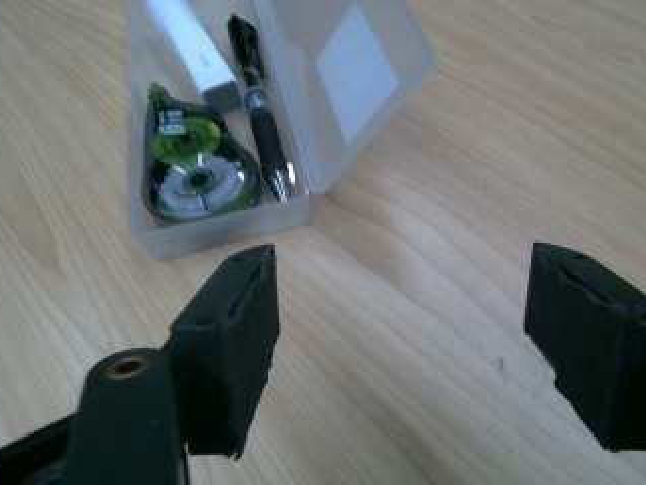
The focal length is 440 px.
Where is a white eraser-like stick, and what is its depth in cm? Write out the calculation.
Pixel: (192, 49)
Endpoints: (181, 60), (211, 39)
Size in the image = √((211 - 181)² + (60 - 39)²) = 37 px
True size ≈ 1.9 cm
Distance from the camera = focal length × true size / size in the image = 440 × 1.9 / 37 = 22.6 cm
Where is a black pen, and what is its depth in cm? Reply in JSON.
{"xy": [259, 104], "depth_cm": 21.5}
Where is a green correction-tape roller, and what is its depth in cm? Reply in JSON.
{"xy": [192, 166], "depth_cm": 19.1}
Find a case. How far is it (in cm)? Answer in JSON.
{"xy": [342, 152], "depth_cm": 17.1}
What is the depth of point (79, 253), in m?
0.187
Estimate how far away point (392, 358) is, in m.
0.163
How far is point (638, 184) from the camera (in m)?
0.205
